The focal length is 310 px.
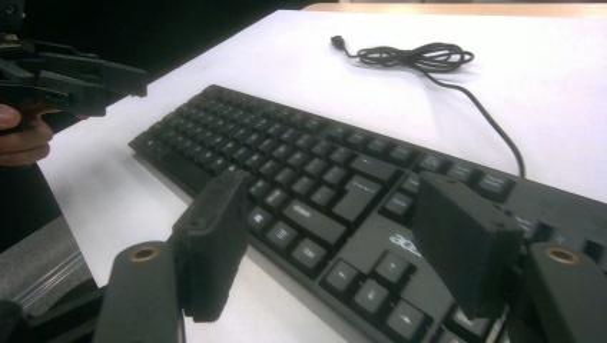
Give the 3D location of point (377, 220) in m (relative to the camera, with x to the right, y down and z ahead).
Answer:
(0.045, 0.030, 0.189)

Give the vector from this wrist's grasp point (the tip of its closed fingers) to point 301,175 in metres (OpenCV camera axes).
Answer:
(-0.010, -0.004, 0.125)

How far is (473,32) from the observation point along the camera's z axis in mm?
370

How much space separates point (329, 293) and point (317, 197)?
6.5 centimetres

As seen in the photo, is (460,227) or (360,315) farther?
(360,315)

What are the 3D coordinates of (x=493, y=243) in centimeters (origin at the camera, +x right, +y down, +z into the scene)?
(4.0, 1.5, 6.5)

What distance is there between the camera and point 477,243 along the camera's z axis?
0.07m

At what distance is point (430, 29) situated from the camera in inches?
15.92

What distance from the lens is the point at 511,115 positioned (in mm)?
251

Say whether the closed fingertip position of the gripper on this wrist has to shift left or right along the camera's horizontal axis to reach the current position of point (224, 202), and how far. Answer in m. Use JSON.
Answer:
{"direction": "left", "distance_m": 0.029}

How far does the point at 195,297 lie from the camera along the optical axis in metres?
0.07

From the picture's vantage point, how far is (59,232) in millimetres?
1305

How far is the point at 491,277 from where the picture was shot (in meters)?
0.07

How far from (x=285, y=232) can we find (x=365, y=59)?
0.26 meters

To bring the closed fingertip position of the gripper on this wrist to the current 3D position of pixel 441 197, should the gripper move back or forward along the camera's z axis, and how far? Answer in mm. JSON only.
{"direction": "back", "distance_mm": 30}

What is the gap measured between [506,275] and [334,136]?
19.4cm

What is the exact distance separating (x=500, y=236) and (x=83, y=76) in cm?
33.4

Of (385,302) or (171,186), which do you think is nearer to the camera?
(385,302)

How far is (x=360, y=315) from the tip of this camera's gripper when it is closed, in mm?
80

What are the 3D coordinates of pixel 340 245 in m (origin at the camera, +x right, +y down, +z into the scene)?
(0.022, 0.044, 0.185)

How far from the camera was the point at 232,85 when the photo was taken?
430 millimetres

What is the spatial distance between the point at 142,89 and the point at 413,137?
251 mm

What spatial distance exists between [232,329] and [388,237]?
10.6 cm

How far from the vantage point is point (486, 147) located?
23.2 centimetres

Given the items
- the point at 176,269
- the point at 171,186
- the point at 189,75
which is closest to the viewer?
the point at 176,269

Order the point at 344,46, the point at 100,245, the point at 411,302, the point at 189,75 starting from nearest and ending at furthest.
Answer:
the point at 411,302 < the point at 100,245 < the point at 344,46 < the point at 189,75

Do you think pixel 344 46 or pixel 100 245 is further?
pixel 344 46
